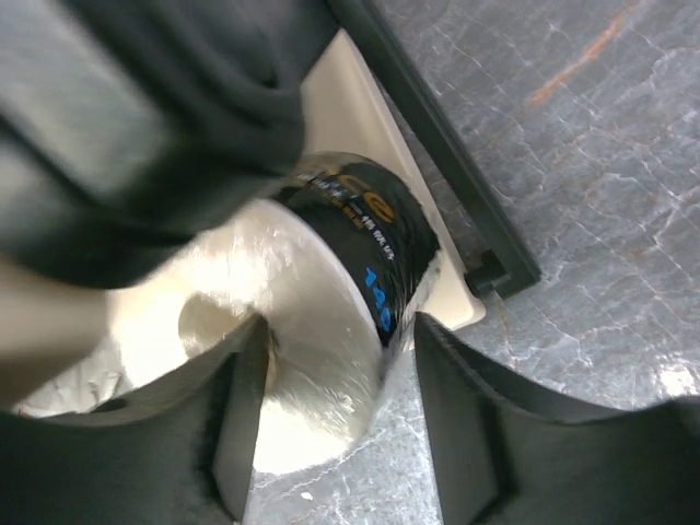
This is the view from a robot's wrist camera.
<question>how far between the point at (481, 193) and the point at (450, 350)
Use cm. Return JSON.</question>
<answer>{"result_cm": 9.5}</answer>
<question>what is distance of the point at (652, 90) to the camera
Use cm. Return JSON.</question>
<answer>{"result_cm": 20.4}</answer>
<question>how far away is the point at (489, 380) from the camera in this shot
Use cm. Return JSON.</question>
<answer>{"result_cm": 8.7}</answer>
